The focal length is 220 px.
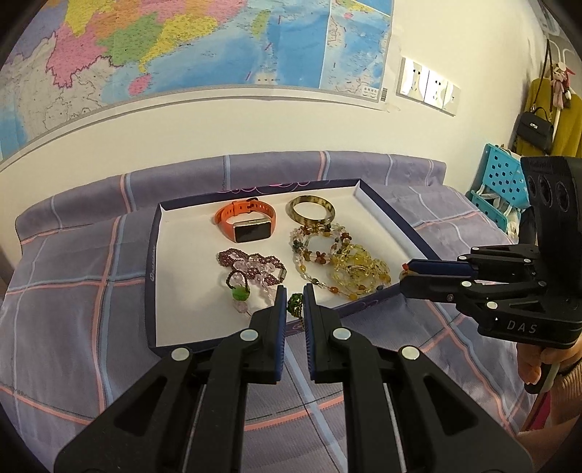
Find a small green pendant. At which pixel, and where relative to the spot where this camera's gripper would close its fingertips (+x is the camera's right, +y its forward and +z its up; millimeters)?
[294, 305], offset (1, -5, -6)

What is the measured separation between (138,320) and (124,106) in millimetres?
286

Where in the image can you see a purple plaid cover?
(73, 291)

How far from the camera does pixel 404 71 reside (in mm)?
316

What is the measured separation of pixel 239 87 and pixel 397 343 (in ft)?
1.218

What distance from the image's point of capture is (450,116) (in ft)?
1.421

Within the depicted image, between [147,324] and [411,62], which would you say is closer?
[147,324]

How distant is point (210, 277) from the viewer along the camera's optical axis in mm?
206

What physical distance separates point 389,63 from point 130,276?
0.525 meters

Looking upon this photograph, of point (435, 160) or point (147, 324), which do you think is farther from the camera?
point (435, 160)

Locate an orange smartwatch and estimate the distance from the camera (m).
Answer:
(247, 226), 0.235 m

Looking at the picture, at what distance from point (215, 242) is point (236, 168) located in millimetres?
142

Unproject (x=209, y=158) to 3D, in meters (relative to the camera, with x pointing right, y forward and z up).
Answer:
(-0.130, 0.315, 0.119)

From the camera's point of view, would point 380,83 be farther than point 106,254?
Yes

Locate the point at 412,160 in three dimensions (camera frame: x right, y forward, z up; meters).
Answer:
(0.287, 0.463, 0.179)

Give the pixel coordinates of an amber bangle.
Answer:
(310, 211)

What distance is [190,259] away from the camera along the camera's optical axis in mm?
218

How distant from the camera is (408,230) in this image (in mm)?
262

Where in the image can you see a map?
(182,44)

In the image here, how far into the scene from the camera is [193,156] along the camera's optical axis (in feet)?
1.013

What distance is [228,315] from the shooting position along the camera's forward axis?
0.178 metres

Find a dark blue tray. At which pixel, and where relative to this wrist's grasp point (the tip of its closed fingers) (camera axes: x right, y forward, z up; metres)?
(152, 277), offset (-0.126, 0.039, -0.003)

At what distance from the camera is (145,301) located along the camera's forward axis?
14.4 cm
